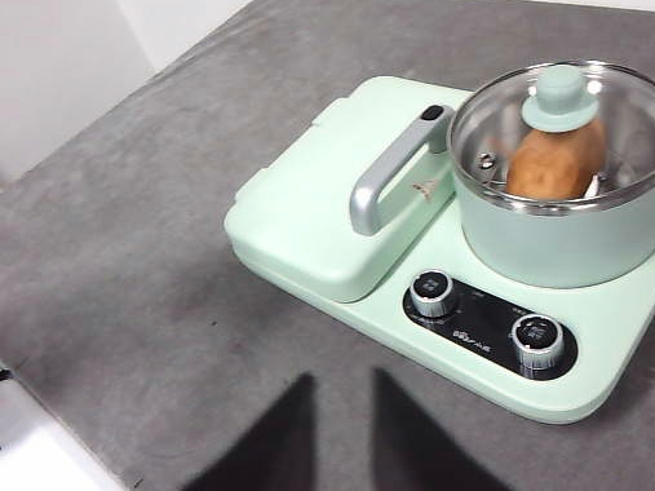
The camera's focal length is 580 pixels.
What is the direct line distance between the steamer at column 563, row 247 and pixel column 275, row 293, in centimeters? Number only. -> 28
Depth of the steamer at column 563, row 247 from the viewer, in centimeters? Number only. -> 39
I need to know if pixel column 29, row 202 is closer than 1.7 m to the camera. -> Yes.
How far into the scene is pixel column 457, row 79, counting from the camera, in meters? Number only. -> 0.73
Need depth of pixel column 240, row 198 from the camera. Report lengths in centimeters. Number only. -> 56
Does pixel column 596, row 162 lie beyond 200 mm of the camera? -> Yes.
